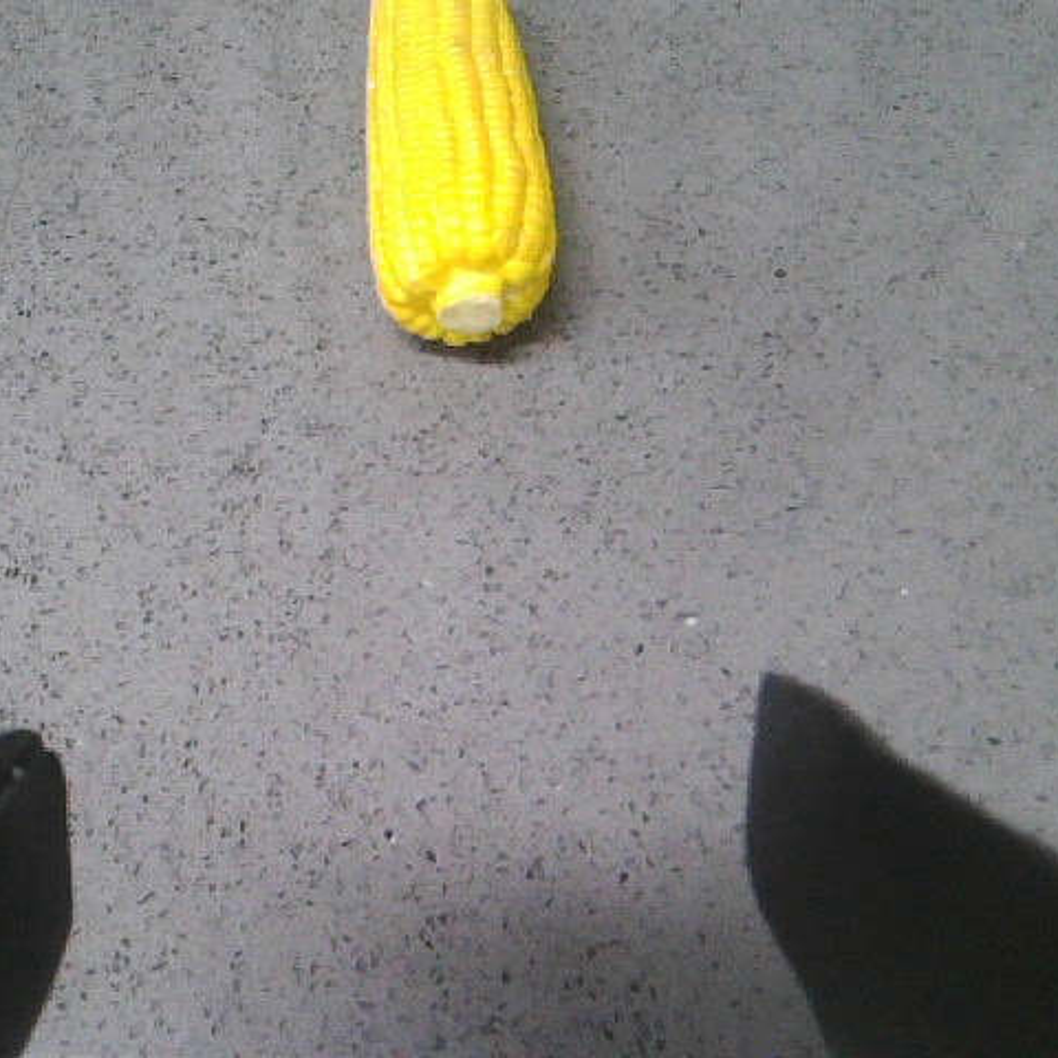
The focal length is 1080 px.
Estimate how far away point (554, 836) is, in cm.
24.1
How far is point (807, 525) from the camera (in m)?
0.28
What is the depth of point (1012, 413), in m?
0.30
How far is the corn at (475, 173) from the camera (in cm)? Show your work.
Actual size ≈ 5.0 cm
Endpoints: (369, 173), (547, 173)
Apparent size = 547 - 369 = 178 px
Distance from the camera = focal length * actual size / apparent size = 1080 * 5.0 / 178 = 30.3 cm
